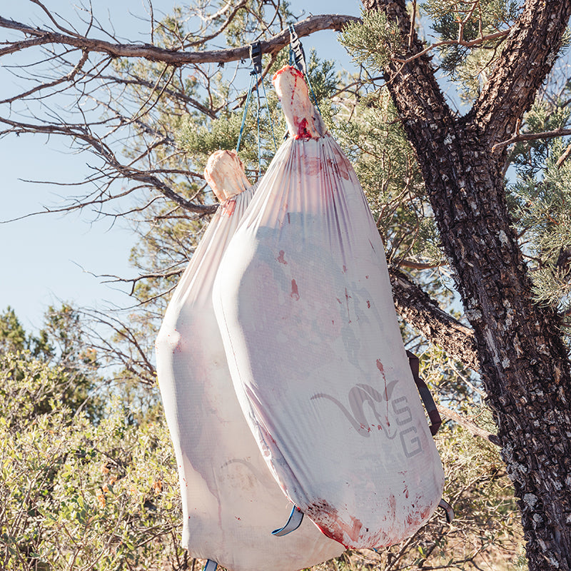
Report the longest visible dimension of the white game bag at pixel (324, 344). Give it in cm. Leave out the unit. -> 79
Which sits in front relative to the camera, the white game bag at pixel (324, 344) or the metal clip at pixel (297, 51)? -> white game bag
How long is it, the metal clip at pixel (297, 51) (cm)? Leave out the unit. -> 11
What distance is the black webbing strap at pixel (425, 394) from the camera at (cm)? Leave out the unit. -> 157
What's the 3D distance the white game bag at pixel (324, 344) to the metal clip at pixel (297, 51) (cm)? Leave out the unit. -> 61
